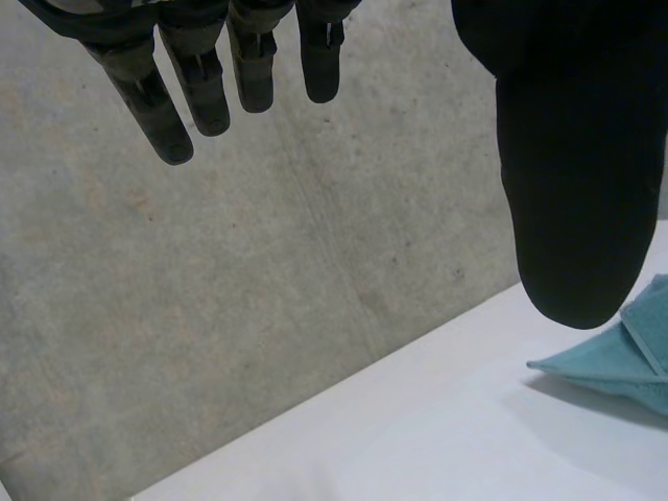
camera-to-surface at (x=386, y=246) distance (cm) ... 73.6
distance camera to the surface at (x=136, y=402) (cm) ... 61.8
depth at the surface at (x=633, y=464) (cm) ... 33.7
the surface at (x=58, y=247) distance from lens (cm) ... 58.2
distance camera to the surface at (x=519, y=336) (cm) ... 61.7
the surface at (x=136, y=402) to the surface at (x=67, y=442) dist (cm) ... 10.4
